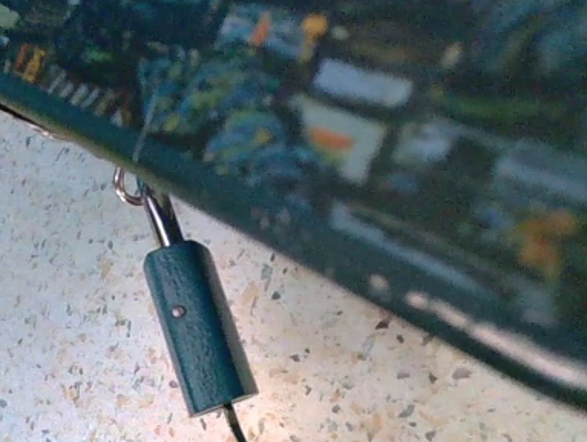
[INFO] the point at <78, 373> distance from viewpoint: 16.0 cm.
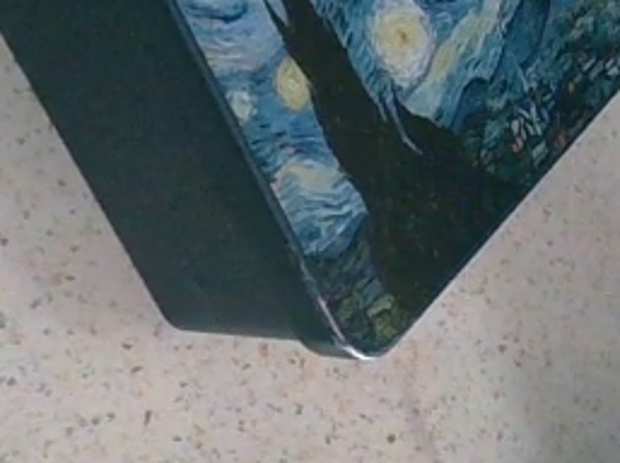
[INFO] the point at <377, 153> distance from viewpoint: 22.9 cm.
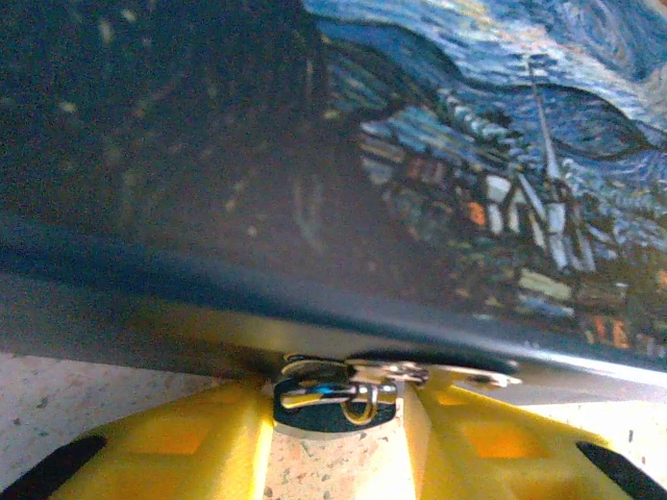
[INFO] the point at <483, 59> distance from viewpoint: 6.4 cm.
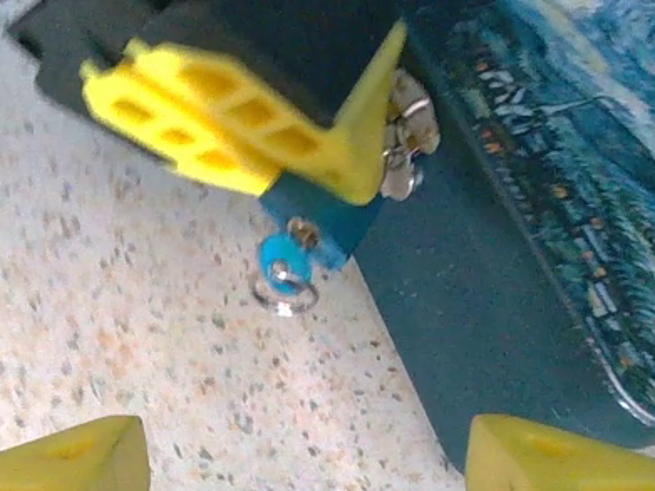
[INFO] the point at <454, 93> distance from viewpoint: 15.5 cm.
